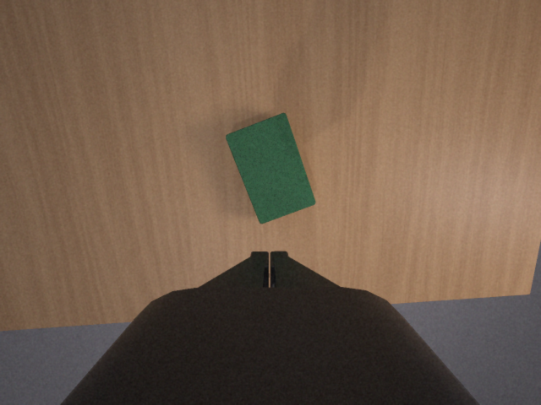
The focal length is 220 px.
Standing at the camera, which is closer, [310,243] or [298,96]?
[298,96]

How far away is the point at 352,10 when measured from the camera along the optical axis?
259mm

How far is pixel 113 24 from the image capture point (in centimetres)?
25.3

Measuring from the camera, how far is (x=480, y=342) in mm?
1287

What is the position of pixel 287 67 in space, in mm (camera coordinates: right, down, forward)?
(21, -162, 268)

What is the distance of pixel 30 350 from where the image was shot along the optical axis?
1198 mm

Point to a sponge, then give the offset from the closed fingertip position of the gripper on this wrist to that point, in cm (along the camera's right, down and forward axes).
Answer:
[271, 168], offset (0.2, -7.9, 12.4)

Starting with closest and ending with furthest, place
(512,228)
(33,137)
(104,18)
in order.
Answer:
(104,18) → (33,137) → (512,228)

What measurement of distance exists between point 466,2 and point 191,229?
0.435 meters

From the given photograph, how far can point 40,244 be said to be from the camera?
0.988 ft

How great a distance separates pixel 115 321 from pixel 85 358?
1.366m

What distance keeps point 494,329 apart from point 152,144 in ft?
6.272

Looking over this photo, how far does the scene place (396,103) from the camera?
281mm

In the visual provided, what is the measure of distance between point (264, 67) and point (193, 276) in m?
0.290

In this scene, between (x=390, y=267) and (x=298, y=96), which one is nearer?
(x=298, y=96)

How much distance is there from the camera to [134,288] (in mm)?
318

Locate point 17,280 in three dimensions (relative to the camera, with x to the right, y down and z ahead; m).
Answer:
(-0.352, 0.109, 0.310)

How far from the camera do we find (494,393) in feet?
4.483
